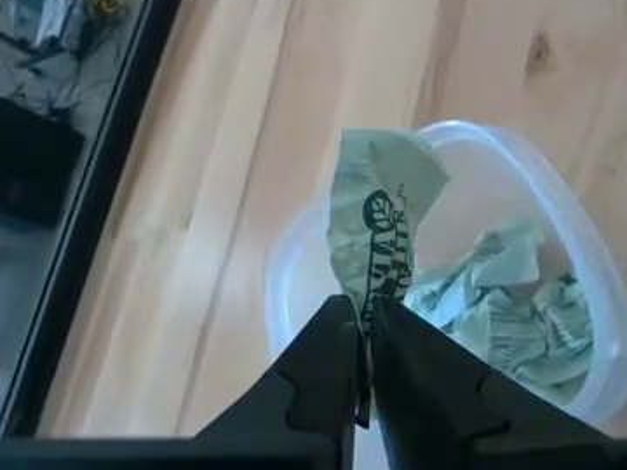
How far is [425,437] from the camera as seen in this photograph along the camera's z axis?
0.070 metres

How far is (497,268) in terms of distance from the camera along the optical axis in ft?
0.538

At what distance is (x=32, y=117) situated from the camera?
2.388 meters

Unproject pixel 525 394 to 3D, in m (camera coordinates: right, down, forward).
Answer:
(0.026, 0.019, 0.069)

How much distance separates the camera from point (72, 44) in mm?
2793

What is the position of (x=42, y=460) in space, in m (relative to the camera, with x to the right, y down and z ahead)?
(-0.017, 0.014, 0.035)

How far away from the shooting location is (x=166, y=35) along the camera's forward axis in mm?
393

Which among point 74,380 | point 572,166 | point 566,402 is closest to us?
point 566,402

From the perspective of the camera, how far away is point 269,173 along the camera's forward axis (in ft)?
0.910

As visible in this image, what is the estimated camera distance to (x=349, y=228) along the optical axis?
0.354ft

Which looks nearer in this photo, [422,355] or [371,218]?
[422,355]

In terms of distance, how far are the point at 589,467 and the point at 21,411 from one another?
1.263ft

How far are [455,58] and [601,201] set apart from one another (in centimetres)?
8.5

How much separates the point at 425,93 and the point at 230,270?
123mm

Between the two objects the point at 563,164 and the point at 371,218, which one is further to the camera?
the point at 563,164

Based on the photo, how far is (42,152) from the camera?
95.18 inches

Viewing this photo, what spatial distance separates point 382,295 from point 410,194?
0.022 m

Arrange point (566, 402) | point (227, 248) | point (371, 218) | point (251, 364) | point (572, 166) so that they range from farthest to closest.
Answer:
point (227, 248), point (251, 364), point (572, 166), point (566, 402), point (371, 218)

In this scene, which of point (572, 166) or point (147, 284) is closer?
point (572, 166)

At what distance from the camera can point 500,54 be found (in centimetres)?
20.8

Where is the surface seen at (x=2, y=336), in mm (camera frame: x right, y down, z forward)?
(-1368, 448, 2470)

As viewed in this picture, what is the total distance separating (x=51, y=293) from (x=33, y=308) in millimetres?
20

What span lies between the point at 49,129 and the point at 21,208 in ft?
1.190
